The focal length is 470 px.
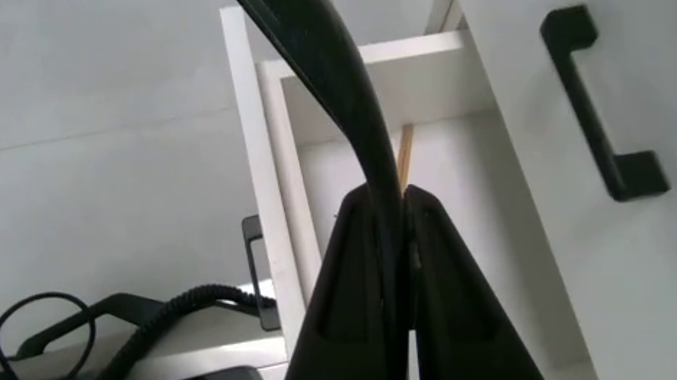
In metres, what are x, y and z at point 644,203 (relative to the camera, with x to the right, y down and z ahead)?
(0.141, 0.006, 0.209)

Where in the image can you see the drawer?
[461, 184]

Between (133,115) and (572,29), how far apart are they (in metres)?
0.844

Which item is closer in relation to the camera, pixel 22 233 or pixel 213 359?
pixel 213 359

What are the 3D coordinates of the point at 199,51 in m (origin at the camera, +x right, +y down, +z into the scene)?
(-0.269, -0.268, 0.926)

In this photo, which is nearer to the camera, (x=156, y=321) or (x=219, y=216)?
(x=156, y=321)

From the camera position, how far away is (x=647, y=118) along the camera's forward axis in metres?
0.200

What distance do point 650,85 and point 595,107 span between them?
0.035 metres

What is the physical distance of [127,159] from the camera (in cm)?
88.0

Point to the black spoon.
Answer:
[296,26]

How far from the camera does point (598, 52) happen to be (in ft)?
0.732

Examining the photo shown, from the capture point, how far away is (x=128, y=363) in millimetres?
552

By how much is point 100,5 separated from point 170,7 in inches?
5.76

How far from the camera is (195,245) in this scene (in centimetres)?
82.8

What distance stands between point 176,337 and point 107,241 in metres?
0.347

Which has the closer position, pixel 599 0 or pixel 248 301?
pixel 599 0

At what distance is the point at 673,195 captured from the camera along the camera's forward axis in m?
0.192

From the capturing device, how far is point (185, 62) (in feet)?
3.027

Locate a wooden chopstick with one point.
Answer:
(406, 156)

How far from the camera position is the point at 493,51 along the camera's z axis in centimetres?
32.5
